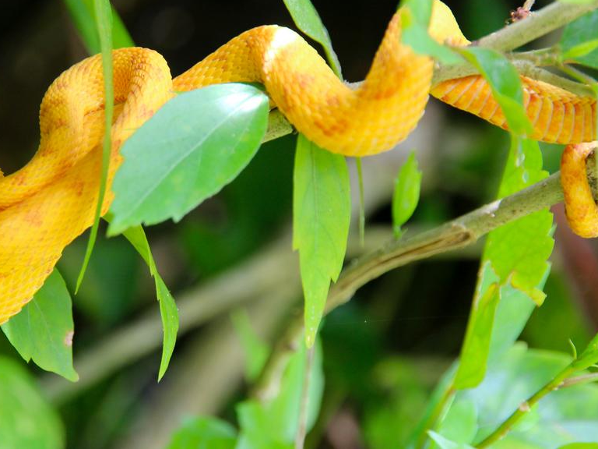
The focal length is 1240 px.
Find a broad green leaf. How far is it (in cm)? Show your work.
Location: (508, 270)
Endpoints: (475, 384), (537, 145)
Span in the image = √((537 − 475)² + (384 − 145)²) = 247 px
True span ≈ 7.0 cm
Distance from the camera = focal length × true span / span in the image = 1240 × 7.0 / 247 = 35.1 cm
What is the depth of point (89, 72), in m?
0.332
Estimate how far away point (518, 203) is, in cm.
32.2
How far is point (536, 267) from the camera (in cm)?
34.8
